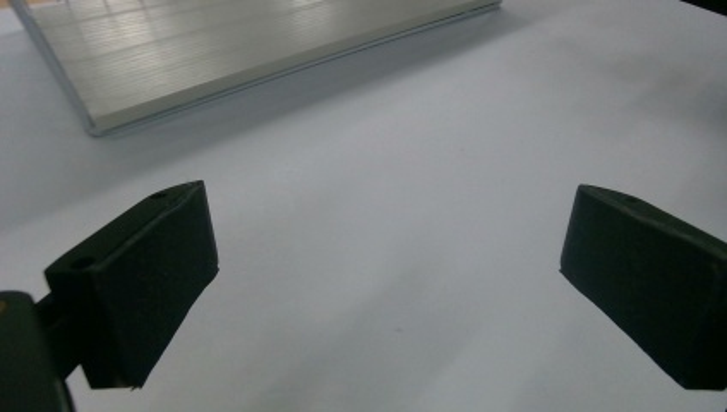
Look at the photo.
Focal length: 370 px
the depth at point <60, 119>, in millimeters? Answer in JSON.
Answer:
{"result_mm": 226}
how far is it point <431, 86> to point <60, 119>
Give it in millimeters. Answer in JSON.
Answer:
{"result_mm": 249}
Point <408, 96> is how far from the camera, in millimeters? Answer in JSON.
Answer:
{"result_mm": 276}
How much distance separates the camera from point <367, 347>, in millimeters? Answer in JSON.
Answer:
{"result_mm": 157}
